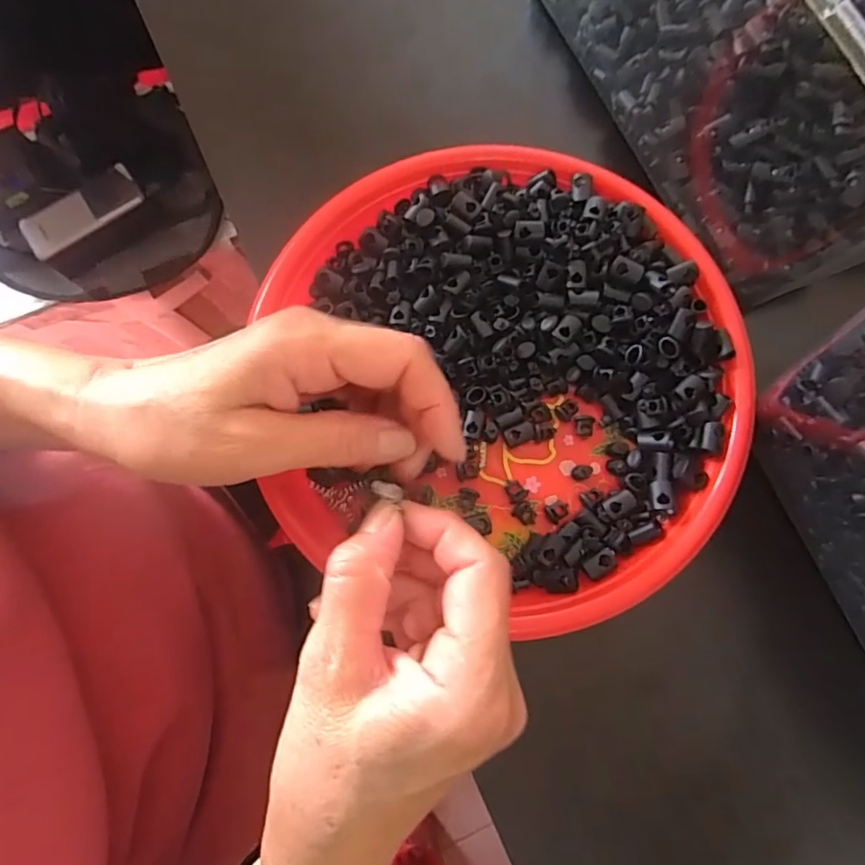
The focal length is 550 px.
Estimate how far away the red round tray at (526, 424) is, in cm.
27.6
